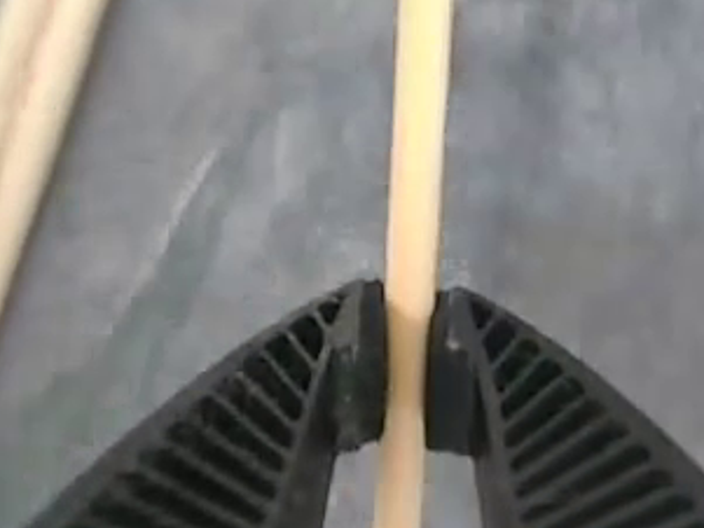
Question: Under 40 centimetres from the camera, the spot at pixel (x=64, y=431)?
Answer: yes

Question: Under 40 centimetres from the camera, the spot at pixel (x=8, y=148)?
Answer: yes

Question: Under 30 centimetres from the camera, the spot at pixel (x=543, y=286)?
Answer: yes

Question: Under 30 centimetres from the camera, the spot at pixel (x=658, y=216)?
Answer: yes

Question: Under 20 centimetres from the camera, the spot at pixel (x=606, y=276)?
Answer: yes

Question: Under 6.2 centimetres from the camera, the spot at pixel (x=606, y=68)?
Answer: no

